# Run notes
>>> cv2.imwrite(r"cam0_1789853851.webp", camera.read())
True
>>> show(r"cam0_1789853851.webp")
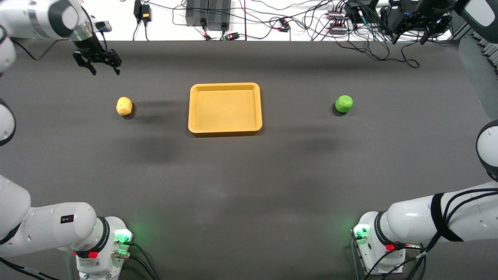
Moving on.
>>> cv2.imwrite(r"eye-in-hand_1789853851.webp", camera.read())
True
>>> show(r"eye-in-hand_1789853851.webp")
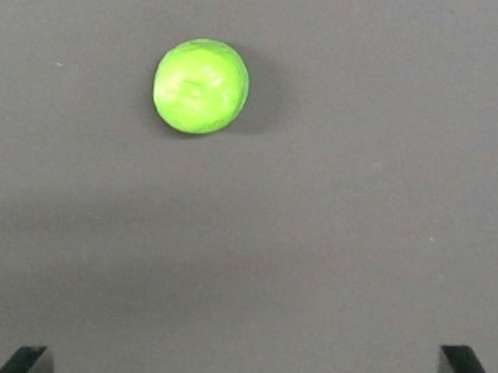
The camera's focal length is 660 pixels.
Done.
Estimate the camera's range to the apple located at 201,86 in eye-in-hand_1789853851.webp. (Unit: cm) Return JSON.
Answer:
{"estimate_cm": 49.6}
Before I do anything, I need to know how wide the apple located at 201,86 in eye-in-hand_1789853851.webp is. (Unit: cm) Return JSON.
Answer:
{"estimate_cm": 7.5}
